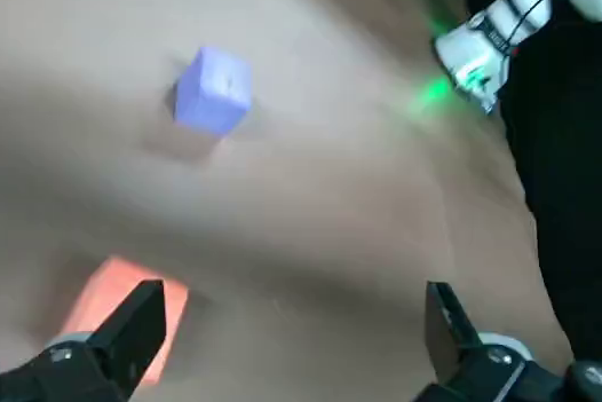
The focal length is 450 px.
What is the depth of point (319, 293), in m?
0.486
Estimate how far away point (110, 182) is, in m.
0.396
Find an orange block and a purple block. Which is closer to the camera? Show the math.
Orange block: at (111, 285), depth ≈ 29.9 cm
Purple block: at (214, 91), depth ≈ 44.8 cm
Depths: 29.9 < 44.8
Closer: orange block
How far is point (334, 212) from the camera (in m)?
0.569
